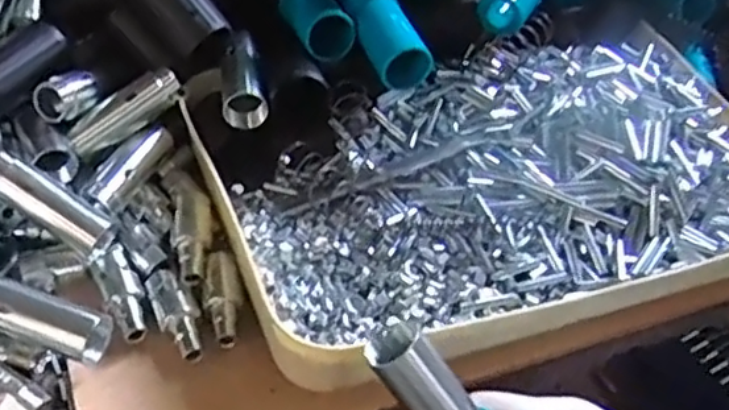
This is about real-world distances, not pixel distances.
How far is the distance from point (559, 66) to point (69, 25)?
315mm

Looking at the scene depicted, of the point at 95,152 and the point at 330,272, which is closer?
the point at 330,272

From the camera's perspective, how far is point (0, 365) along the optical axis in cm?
35.9

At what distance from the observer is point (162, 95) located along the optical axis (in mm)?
439

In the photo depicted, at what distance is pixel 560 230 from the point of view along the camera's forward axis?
1.340ft

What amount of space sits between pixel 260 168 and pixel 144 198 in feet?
0.23

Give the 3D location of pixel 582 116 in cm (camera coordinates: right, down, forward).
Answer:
(12.3, -5.0, 44.2)

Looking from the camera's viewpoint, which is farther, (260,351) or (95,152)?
(95,152)

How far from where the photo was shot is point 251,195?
1.453ft

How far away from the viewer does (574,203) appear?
16.30 inches

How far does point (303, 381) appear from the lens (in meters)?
0.37

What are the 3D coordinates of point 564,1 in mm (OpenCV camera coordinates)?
(141, -143, 547)

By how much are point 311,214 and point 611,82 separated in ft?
0.64

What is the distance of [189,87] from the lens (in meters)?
0.46

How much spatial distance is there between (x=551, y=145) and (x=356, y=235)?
4.86 inches

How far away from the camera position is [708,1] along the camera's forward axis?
536mm

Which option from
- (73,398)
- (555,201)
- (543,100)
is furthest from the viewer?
(543,100)

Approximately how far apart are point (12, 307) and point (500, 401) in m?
0.23

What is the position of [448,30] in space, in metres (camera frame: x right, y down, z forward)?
(0.053, -0.110, 0.489)

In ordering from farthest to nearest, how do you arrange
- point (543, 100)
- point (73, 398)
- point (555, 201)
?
point (543, 100) > point (555, 201) > point (73, 398)

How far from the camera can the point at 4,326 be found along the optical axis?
0.36 metres

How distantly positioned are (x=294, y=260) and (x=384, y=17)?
15.0cm

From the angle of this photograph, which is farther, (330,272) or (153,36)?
(153,36)
